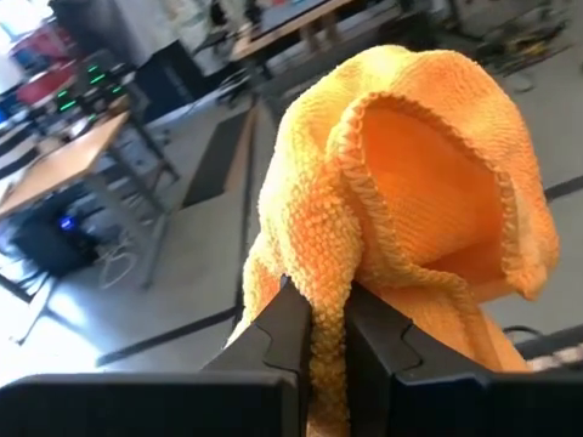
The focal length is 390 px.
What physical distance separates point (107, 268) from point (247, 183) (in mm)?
1226

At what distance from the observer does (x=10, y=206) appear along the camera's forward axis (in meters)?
2.117

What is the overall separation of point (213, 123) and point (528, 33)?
113.93 inches

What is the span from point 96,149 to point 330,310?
2412 mm

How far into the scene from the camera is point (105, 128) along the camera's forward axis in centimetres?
249.8

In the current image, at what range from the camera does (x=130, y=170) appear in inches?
114.37

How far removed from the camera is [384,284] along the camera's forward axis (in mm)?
99

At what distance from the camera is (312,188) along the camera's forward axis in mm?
90

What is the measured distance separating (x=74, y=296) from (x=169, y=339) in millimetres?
1227

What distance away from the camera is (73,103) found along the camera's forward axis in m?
2.935

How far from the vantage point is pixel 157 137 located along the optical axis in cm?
454.8

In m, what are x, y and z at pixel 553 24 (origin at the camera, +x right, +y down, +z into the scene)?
(1.709, -1.266, 2.593)

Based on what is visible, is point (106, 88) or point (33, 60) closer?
point (106, 88)

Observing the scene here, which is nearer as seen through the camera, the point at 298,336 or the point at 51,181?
the point at 298,336

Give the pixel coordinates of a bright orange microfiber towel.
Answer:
[403,219]

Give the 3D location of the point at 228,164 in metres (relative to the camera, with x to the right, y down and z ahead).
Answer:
(-0.523, -0.450, 3.283)

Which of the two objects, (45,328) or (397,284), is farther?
(45,328)

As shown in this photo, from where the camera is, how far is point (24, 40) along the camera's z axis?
12.099 feet
